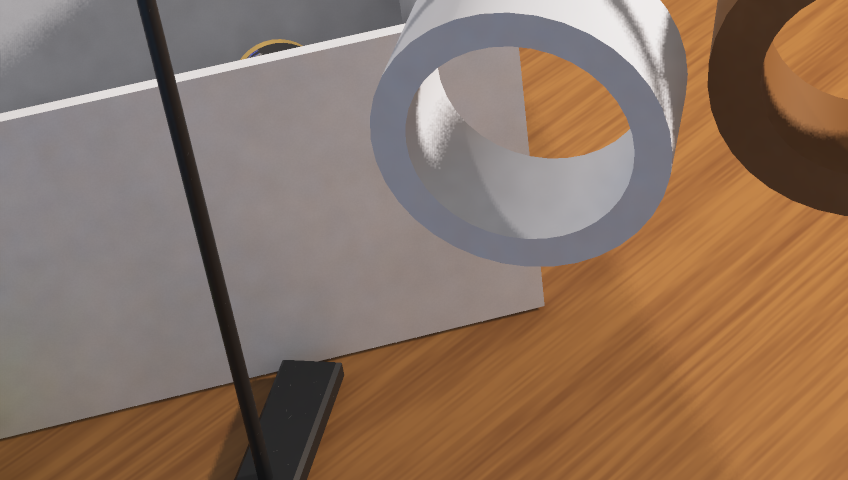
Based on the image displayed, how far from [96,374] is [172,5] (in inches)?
11.97

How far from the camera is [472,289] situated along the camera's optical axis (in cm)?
81.0

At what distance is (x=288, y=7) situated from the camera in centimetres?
102.9

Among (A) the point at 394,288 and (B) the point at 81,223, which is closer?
(B) the point at 81,223

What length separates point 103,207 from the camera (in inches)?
28.97

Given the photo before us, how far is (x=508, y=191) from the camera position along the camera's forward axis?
1.919 ft

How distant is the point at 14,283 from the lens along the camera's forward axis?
0.75 m

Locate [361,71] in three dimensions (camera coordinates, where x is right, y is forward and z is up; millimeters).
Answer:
(-27, 726, 74)

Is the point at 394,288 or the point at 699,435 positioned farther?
the point at 394,288

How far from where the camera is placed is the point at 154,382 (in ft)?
2.62

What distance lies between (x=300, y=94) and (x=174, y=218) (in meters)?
0.08

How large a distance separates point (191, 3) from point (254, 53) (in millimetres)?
140

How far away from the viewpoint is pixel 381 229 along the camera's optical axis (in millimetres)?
777

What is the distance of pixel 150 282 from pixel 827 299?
12.82 inches

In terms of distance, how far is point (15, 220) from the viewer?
2.393 feet

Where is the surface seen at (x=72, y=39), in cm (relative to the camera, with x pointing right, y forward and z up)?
(-21.4, 100.8, 12.2)

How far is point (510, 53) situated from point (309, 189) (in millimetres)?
110

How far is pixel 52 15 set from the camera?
99.6cm

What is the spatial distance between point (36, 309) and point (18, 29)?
29.3 centimetres

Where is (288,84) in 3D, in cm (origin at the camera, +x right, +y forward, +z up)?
(-5.9, 72.2, 6.8)
